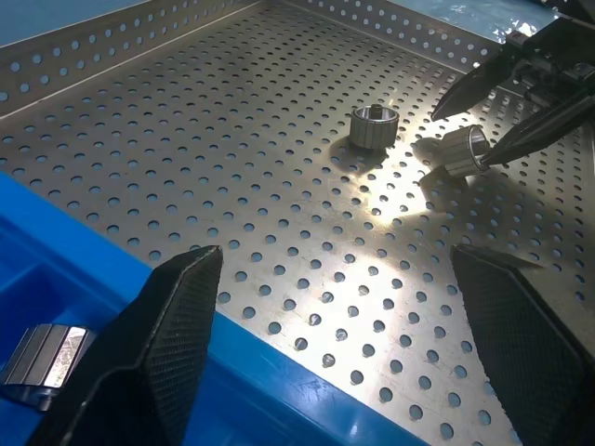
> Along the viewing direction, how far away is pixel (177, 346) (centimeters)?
Close to 7.1 cm.
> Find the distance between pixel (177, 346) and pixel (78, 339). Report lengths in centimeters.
Best guess: 7.4 cm.
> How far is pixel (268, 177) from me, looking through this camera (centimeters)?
The depth is 24.5 cm.
